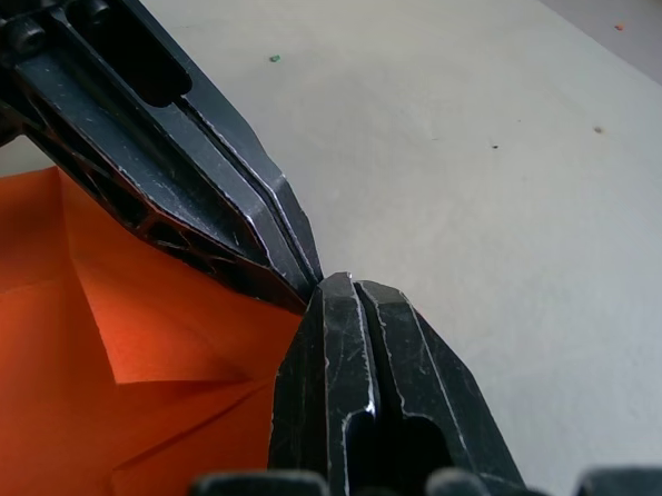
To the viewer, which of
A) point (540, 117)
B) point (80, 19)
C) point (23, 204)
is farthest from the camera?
point (540, 117)

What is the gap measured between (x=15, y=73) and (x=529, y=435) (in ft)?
0.418

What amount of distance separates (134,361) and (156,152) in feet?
0.141

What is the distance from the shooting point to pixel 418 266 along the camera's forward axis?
0.121 meters

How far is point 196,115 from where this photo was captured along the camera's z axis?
8.8 cm

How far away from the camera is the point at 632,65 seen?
206 mm

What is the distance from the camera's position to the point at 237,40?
162 millimetres

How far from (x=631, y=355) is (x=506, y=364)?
38 millimetres

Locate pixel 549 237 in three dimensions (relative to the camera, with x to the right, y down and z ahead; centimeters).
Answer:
(6.8, -0.3, 13.6)

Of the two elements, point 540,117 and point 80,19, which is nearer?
point 80,19

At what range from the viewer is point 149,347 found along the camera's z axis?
0.303ft

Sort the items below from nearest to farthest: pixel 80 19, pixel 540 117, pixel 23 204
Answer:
pixel 80 19, pixel 23 204, pixel 540 117

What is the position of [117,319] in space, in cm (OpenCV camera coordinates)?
(-4.6, 1.6, 9.4)

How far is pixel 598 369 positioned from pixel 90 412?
0.119m

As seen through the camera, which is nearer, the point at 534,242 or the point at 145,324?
the point at 145,324

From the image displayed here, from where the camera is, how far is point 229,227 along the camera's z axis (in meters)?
0.089

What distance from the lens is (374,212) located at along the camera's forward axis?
0.425 ft

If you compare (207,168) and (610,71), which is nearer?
(207,168)

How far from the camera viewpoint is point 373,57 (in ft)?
0.567

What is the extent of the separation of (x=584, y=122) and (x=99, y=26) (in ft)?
0.569

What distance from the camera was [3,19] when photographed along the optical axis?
0.072 m

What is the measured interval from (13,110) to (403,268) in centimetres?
9.6

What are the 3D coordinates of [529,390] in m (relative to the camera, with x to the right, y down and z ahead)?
(0.047, 0.034, 0.104)
